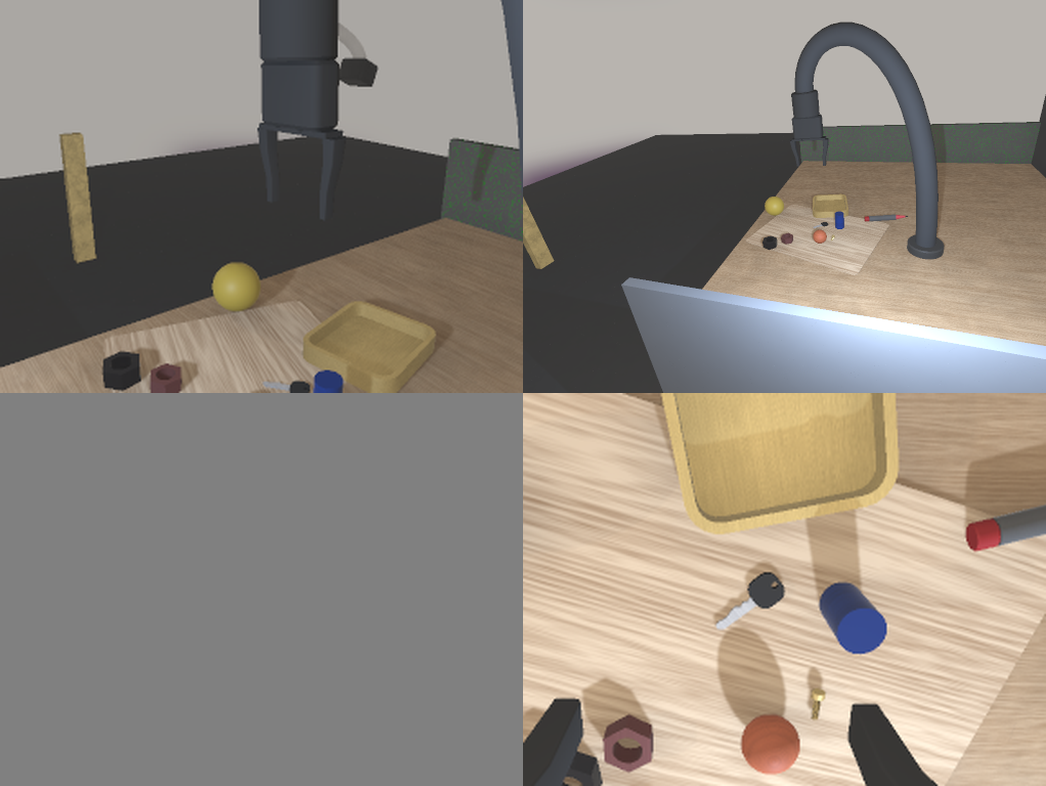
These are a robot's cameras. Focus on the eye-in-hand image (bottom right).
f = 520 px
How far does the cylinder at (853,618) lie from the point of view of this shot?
0.294 m
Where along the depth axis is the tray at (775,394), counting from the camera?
0.293 m
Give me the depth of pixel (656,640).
0.330 m
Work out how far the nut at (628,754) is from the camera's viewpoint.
0.347 m
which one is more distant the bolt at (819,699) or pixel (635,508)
The bolt at (819,699)
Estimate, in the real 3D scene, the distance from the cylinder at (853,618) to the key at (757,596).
0.066 m
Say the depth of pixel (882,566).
0.338 m
